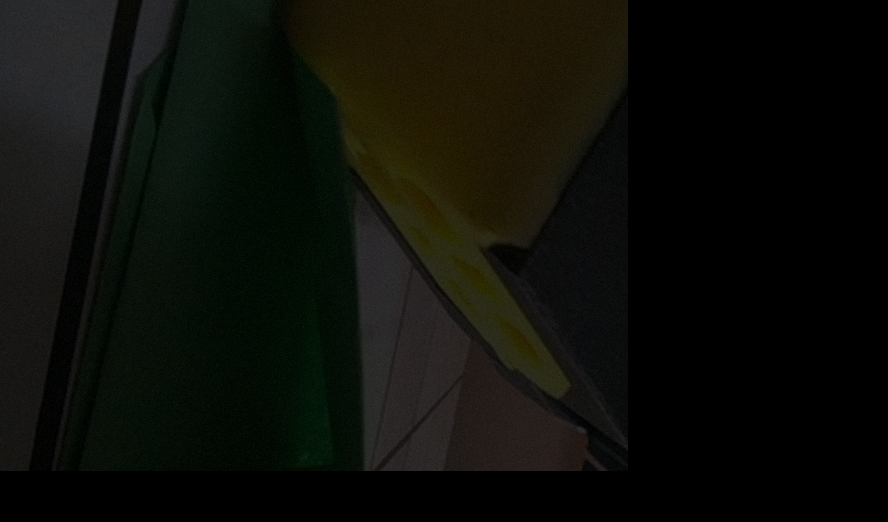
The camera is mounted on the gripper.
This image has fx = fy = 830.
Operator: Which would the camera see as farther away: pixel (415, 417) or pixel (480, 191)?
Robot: pixel (415, 417)
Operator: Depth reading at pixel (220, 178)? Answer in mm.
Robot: 97
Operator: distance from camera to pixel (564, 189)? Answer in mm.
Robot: 87
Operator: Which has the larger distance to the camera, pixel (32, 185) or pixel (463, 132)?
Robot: pixel (463, 132)
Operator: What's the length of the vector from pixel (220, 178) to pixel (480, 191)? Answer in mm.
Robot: 30
